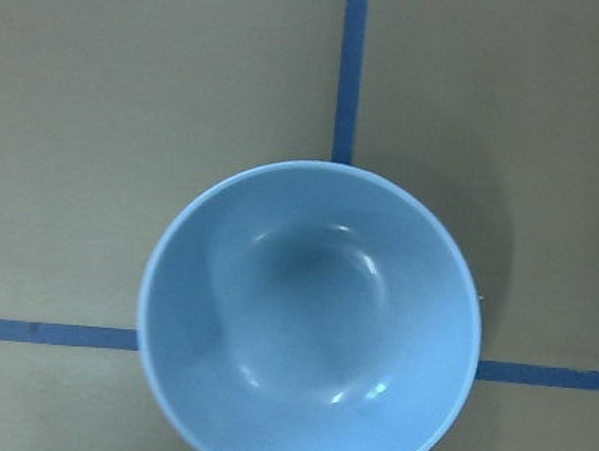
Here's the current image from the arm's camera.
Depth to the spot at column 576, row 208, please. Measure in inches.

12.0 in.

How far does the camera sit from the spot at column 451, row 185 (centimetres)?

30.9 cm.

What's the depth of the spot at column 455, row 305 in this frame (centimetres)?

26.6 cm.

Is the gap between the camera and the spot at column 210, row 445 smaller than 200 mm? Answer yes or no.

No.

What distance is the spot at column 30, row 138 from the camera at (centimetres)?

32.2 cm.

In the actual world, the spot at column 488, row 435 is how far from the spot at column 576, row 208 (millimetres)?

119 mm.

